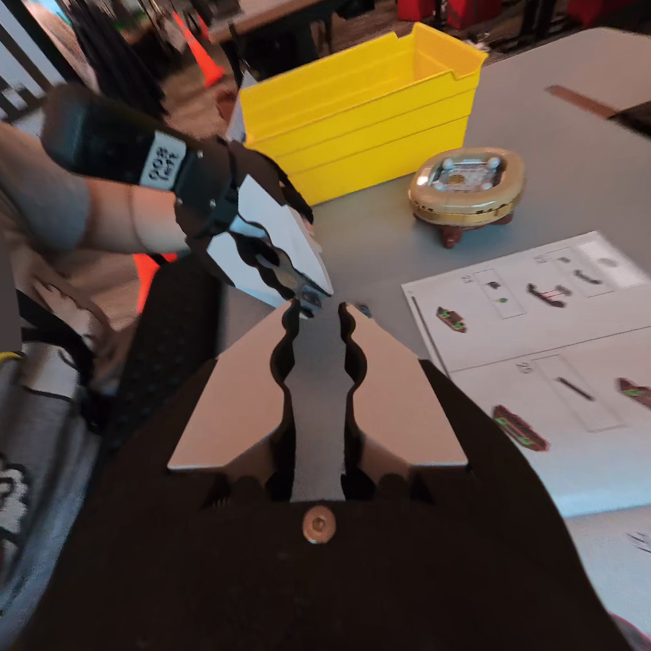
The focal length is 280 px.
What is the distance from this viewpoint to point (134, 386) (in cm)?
26.5

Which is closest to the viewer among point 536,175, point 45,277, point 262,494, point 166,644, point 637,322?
point 166,644

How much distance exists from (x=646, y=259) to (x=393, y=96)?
273 mm

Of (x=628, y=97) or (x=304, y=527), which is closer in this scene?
(x=304, y=527)

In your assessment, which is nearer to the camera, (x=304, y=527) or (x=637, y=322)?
(x=304, y=527)

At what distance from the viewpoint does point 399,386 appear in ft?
0.274

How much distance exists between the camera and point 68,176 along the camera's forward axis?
0.308 metres

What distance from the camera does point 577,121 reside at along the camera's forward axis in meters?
0.356

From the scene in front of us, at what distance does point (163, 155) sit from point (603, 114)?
0.500 meters

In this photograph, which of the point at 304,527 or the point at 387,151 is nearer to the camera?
the point at 304,527

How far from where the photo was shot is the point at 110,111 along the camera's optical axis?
0.521 ft

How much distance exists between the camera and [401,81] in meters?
0.451

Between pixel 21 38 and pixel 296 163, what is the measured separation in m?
0.568

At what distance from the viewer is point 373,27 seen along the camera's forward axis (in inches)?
138.44

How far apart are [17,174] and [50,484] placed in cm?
29.2

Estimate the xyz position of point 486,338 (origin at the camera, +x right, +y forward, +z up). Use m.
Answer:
(0.127, 0.225, -0.010)

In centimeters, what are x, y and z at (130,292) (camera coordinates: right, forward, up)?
(-113.7, 164.9, 19.3)

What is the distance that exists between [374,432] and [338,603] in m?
0.034

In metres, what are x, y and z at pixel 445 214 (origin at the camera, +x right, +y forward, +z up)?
(0.108, 0.257, 0.100)

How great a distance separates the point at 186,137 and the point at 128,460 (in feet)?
0.783

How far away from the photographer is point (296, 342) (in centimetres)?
27.2

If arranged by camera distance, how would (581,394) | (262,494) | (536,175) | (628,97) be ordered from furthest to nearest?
1. (628,97)
2. (536,175)
3. (581,394)
4. (262,494)

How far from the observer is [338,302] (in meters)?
0.288
